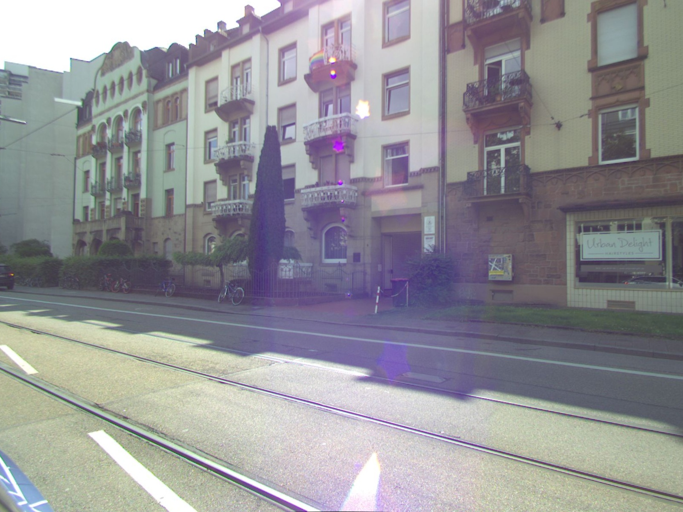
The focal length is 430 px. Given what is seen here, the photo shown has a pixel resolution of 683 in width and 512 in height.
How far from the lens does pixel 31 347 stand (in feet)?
25.9

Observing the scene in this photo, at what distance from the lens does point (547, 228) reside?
16.2 metres

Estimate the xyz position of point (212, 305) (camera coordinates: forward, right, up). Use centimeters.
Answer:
(1739, -525, -197)

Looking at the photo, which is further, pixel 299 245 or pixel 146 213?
pixel 146 213

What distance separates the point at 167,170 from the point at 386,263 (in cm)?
2057

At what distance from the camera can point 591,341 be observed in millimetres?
9406

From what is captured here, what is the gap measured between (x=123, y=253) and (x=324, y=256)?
578 inches

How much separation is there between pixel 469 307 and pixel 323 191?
970 cm

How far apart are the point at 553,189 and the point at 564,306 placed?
4283mm

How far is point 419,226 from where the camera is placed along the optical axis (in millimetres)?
20210

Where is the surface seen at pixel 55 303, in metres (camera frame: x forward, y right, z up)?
(19.15, -12.87, -2.05)

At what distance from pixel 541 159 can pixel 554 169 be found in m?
0.66

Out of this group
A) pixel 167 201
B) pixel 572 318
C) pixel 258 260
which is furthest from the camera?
pixel 167 201

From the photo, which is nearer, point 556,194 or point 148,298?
point 556,194

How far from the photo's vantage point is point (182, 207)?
31241 mm

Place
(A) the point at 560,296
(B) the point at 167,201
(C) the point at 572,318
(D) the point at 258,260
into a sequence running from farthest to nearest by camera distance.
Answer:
(B) the point at 167,201 > (D) the point at 258,260 > (A) the point at 560,296 > (C) the point at 572,318

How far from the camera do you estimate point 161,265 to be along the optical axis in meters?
29.0

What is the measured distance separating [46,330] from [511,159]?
69.6 ft

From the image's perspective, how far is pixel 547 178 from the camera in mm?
16260

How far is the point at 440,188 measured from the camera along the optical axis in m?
18.8

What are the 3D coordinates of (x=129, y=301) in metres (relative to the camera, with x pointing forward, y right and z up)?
(19.10, -9.49, -2.00)

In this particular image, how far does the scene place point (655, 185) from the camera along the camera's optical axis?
1422 centimetres

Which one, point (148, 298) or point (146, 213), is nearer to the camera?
point (148, 298)
